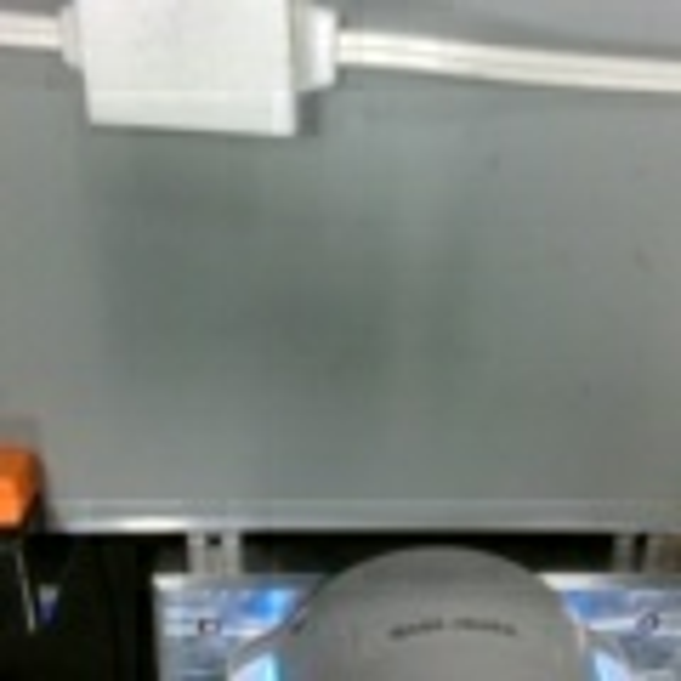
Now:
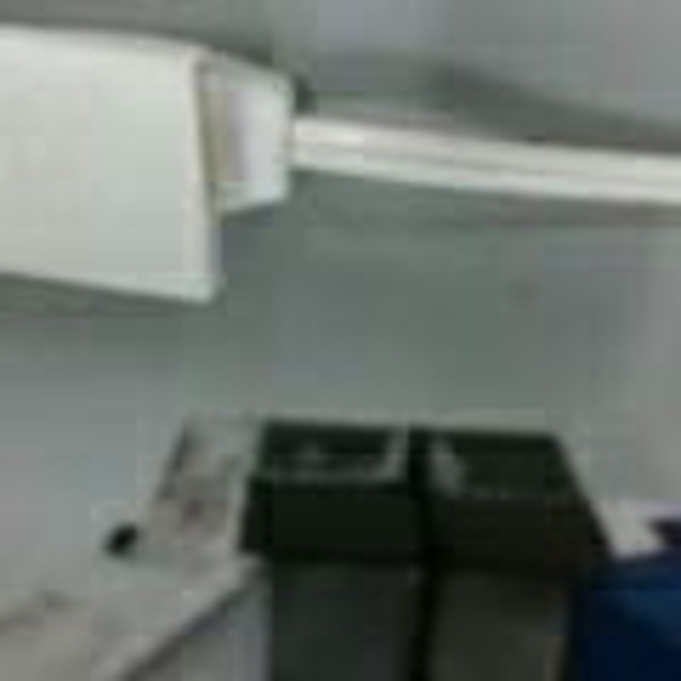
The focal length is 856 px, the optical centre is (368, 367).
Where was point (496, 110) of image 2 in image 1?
[468, 29]
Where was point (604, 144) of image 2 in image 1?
[541, 50]
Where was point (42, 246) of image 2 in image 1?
[188, 104]
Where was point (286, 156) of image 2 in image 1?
[334, 54]
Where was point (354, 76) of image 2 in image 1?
[375, 8]
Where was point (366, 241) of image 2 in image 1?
[385, 127]
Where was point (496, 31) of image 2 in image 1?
out of view
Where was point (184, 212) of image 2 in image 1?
[277, 74]
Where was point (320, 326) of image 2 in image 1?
[355, 193]
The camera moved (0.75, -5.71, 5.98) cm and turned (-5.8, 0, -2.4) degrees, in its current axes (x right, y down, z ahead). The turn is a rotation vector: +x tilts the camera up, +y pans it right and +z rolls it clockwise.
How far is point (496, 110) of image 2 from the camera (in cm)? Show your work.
In image 1: (468, 29)
Lens distortion: small
Corrected for the turn = (468, 29) rotated by (5.8, 0, 2.4) degrees = (489, -71)
Shift in y = -71 - 110 = -181 px
Pixels from centre = -71 - 367 = -438 px
Depth = (focal length * move down - pixels from centre * move ahead) / shift = (856 * (-5.71) - (-438) * 5.98) / (-181) = (-4887.76 - (-2619.24)) / (-181) = -2268.52 / (-181) = 12.5 cm
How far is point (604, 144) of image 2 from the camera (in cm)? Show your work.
In image 1: (541, 50)
Lens distortion: small
Corrected for the turn = (541, 50) rotated by (5.8, 0, 2.4) degrees = (564, -45)
Shift in y = -45 - 144 = -189 px
Pixels from centre = -45 - 367 = -412 px
Depth = (focal length * move down - pixels from centre * move ahead) / shift = (856 * (-5.71) - (-412) * 5.98) / (-189) = (-4887.76 - (-2463.76)) / (-189) = -2424 / (-189) = 12.8 cm
